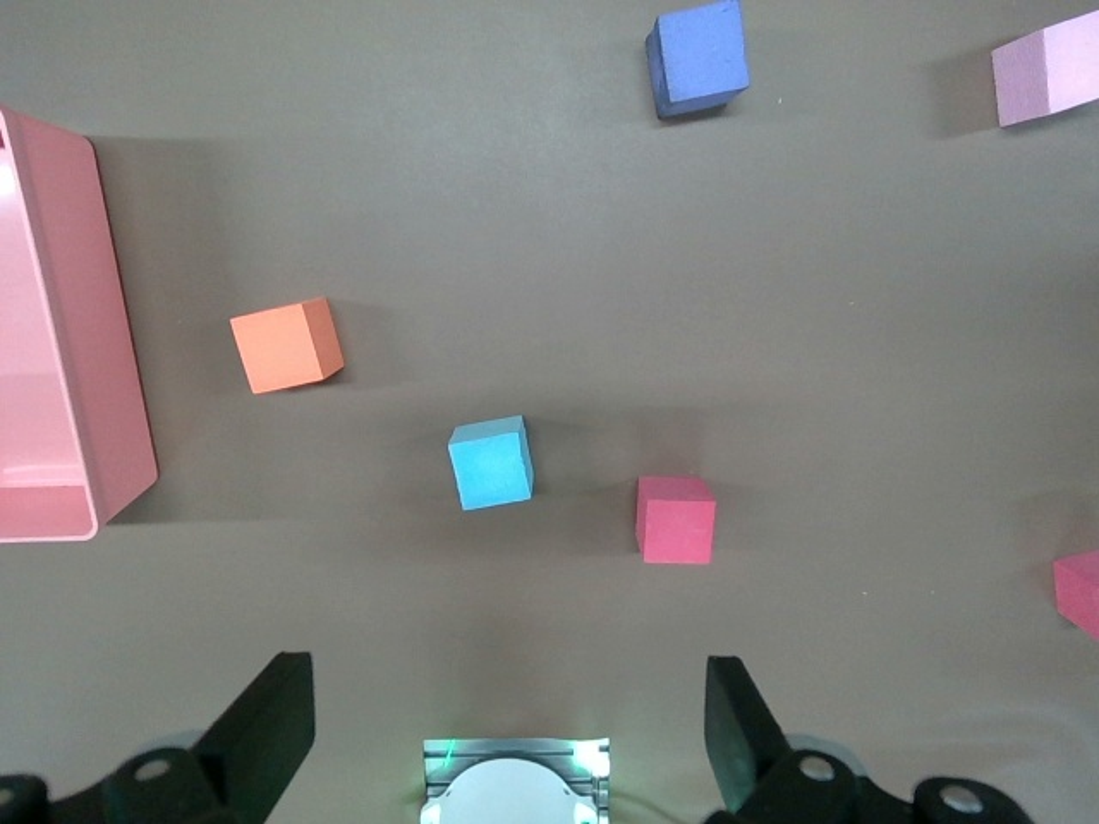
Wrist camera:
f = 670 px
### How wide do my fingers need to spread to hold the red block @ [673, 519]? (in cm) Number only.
6.7

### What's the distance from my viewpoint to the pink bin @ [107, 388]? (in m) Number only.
0.536

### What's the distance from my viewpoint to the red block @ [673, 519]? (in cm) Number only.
56.4

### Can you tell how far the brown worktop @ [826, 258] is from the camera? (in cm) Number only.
56.9

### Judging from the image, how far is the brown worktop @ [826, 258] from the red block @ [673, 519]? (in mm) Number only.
259

